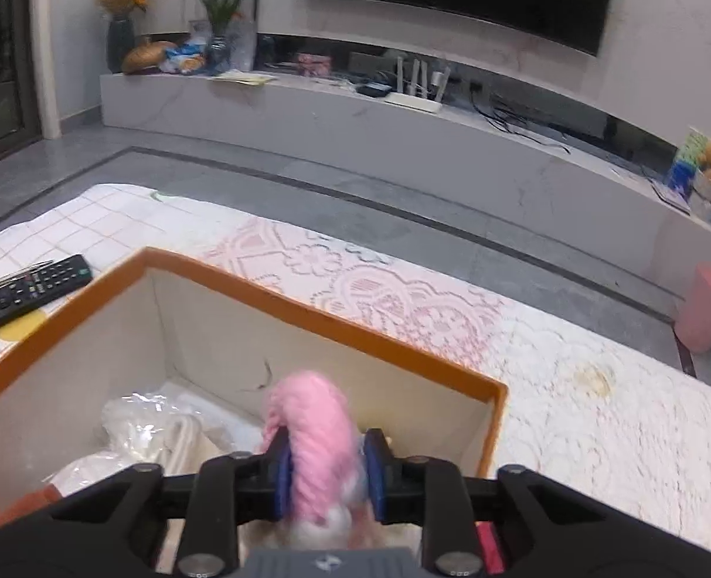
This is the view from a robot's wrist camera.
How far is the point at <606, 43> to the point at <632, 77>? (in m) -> 0.15m.
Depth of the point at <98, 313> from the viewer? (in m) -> 0.21m.
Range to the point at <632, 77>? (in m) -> 1.22m.
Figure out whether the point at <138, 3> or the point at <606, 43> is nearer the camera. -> The point at <606, 43>.
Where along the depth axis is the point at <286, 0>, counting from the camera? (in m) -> 1.55m.
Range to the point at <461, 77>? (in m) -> 1.51m.
